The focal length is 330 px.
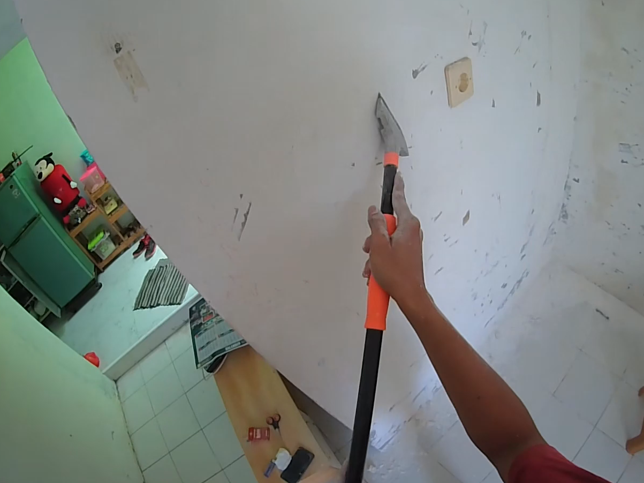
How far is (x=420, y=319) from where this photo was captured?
0.368m

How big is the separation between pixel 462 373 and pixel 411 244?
0.555 feet

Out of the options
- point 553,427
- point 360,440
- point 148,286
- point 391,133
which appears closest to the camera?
point 360,440

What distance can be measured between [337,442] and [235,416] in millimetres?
493

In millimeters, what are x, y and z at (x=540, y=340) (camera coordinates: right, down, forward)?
(1121, 511, 1376)

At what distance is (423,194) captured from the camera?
608 mm

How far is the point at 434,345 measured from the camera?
0.368 m

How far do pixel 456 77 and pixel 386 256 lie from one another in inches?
14.57

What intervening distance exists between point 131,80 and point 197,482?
1.918 meters

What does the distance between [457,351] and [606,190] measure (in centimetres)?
142.8

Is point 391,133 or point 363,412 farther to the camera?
point 391,133

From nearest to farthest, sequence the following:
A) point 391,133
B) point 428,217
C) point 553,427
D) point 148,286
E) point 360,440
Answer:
point 360,440 < point 391,133 < point 428,217 < point 553,427 < point 148,286

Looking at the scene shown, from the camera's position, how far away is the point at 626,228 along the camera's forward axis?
1.074 metres

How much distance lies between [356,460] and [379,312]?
0.196 m

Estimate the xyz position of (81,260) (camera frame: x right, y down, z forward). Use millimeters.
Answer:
(-2248, 158, 2467)

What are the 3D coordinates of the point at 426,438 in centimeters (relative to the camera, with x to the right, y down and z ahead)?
(45.9, 89.2, 124.6)

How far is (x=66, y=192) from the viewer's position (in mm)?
2337

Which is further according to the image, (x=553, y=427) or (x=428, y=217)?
(x=553, y=427)

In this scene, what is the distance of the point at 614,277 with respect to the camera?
4.110ft

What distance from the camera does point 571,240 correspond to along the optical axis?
4.771 feet

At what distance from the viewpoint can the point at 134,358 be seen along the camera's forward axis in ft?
6.809

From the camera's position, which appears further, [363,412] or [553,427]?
[553,427]

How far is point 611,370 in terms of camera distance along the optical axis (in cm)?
109.6
